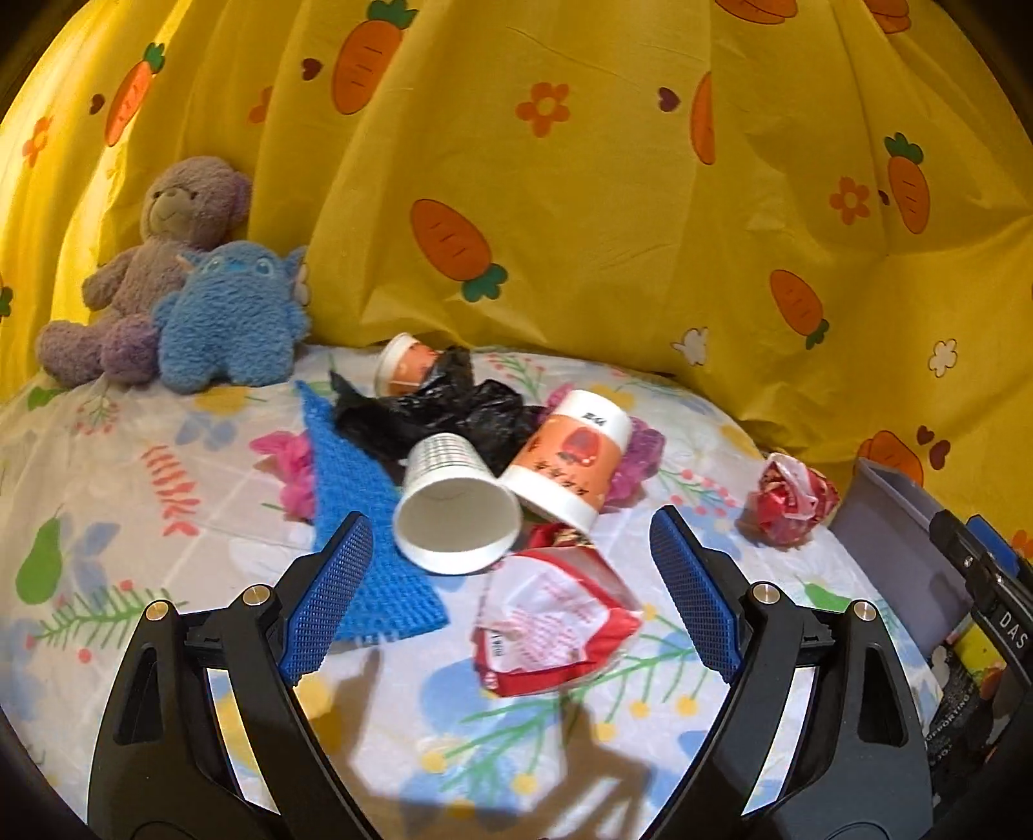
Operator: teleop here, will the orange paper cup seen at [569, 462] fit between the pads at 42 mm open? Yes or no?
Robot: no
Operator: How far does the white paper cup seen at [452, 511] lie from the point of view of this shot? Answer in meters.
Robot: Roughly 0.21 m.
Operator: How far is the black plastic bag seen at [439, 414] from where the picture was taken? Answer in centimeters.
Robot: Around 31 cm.
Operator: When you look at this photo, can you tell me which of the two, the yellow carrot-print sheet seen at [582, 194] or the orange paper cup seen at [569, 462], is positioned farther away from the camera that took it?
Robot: The yellow carrot-print sheet is the more distant one.
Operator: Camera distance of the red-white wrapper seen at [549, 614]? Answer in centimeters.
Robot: 17 cm.
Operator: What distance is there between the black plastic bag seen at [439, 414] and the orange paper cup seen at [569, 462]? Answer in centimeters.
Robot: Just about 13 cm.
